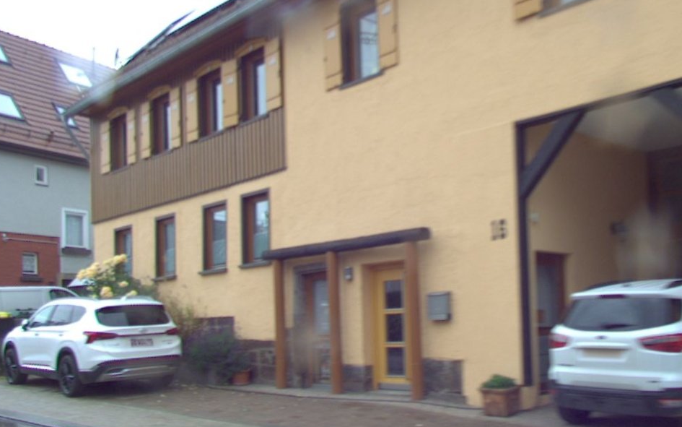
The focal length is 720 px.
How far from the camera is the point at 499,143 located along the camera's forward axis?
980cm

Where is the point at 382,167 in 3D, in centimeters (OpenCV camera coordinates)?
(67, -70, 1145)

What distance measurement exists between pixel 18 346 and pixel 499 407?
9.66 meters

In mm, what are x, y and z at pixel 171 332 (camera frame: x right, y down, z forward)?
(-3022, 2077, 12936)

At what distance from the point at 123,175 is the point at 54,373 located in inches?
249

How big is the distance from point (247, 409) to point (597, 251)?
579 cm

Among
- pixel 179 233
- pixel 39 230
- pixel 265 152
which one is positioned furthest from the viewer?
pixel 39 230

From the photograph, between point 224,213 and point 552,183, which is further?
point 224,213

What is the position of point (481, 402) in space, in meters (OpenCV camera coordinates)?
(1.93, 2.52, 9.61)

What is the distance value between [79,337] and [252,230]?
3718mm

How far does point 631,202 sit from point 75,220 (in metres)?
22.0

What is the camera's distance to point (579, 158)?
35.2ft

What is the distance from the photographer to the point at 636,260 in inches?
455

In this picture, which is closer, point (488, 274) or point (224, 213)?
point (488, 274)

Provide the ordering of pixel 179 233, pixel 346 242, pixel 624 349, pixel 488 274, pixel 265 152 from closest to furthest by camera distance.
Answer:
pixel 624 349 → pixel 488 274 → pixel 346 242 → pixel 265 152 → pixel 179 233

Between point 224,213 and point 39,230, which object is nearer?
point 224,213

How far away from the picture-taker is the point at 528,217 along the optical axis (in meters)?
9.67

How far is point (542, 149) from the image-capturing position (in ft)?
30.9

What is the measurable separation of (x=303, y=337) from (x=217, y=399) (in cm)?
191

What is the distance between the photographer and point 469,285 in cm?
992

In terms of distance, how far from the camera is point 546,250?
9890mm

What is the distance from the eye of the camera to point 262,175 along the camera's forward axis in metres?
13.7

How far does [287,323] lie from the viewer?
12.7 metres
